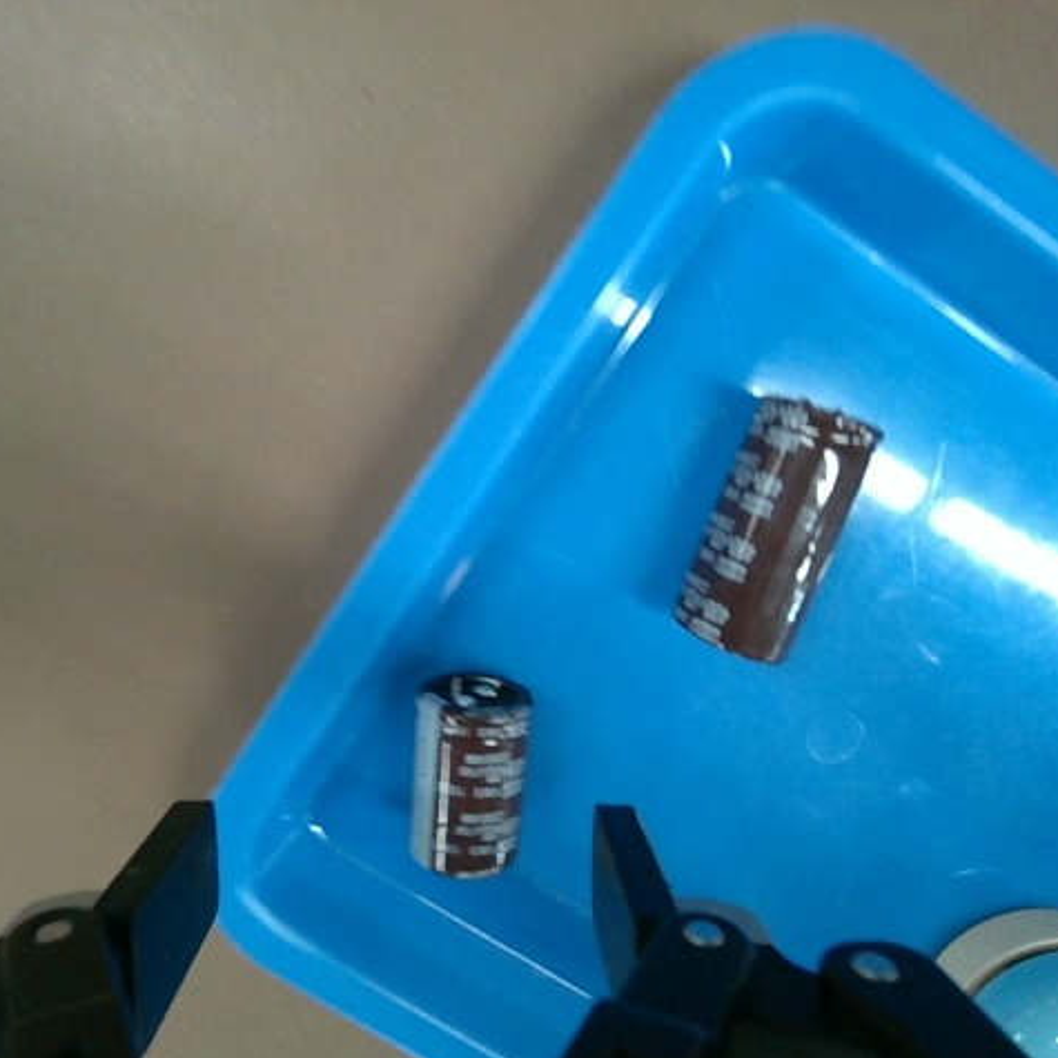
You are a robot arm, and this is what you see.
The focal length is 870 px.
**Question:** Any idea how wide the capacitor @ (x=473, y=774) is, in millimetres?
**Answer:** roughly 28 millimetres

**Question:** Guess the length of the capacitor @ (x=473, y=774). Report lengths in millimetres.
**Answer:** roughly 52 millimetres

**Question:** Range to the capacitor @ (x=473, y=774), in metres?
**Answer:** roughly 0.216 metres

